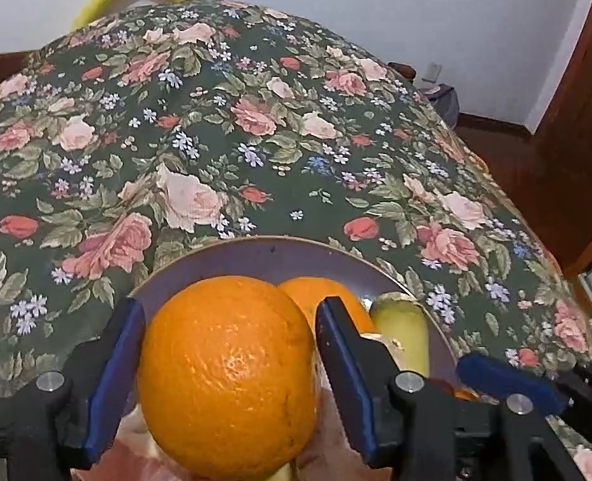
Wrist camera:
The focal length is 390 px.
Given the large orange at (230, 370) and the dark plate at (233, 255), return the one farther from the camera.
The dark plate, by depth.
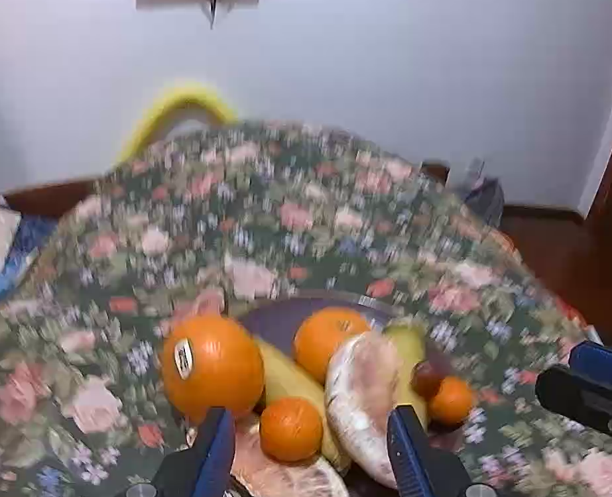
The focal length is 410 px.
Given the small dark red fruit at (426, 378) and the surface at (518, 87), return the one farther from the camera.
The surface at (518, 87), by depth.
